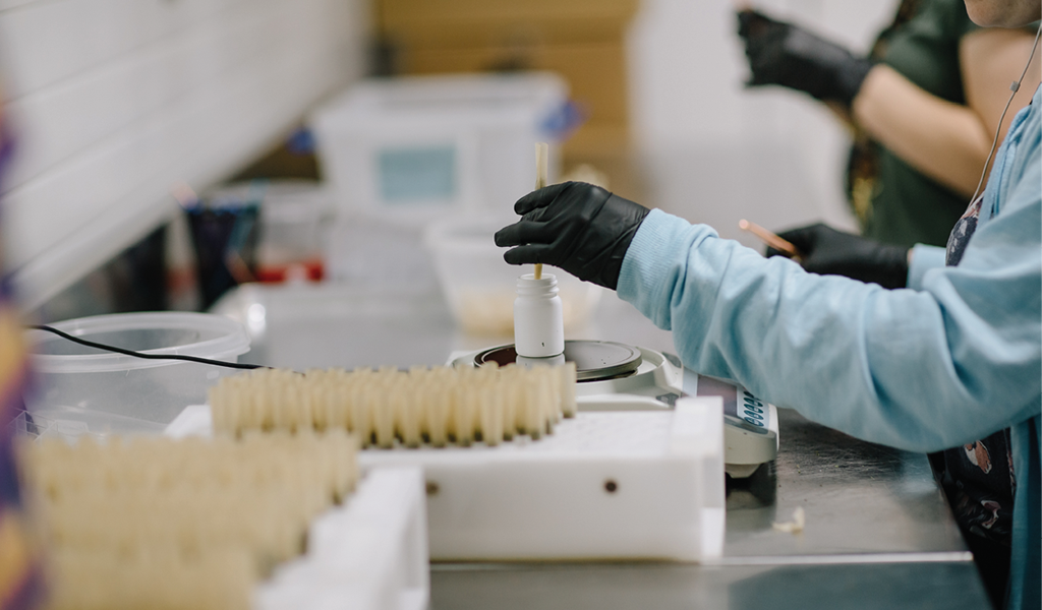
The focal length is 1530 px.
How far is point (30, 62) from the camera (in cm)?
154.6
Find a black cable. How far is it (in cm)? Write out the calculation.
Position in the image: (145, 356)
Edge pixels: (29, 327), (266, 366)
Size in the image = sqrt((266 - 29)^2 + (366 - 327)^2) = 240 px
Physical size: about 19.5 cm
Distance from the camera = focal length * physical size / size in the image = 1530 * 19.5 / 240 = 124.3 cm
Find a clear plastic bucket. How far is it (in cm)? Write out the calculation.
Position in the image: (130, 377)
Edge pixels: (26, 395), (249, 344)
Size in the image = sqrt((249 - 26)^2 + (395 - 344)^2) = 229 px
Physical size: about 18.4 cm
Distance from the camera = focal length * physical size / size in the image = 1530 * 18.4 / 229 = 122.9 cm
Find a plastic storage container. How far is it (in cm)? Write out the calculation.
Position in the image: (439, 141)
Edge pixels: (320, 159), (568, 123)
Size in the image = sqrt((568 - 320)^2 + (159 - 123)^2) = 251 px
Physical size: about 38.6 cm
Distance from the camera = focal length * physical size / size in the image = 1530 * 38.6 / 251 = 235.3 cm
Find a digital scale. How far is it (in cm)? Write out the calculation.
Position in the image: (655, 390)
Edge pixels: (456, 353), (777, 434)
Size in the image = sqrt((777 - 456)^2 + (434 - 353)^2) = 331 px
Physical size: about 25.5 cm
Distance from the camera = focal length * physical size / size in the image = 1530 * 25.5 / 331 = 117.9 cm
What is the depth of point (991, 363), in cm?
104.7
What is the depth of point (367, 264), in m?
2.145
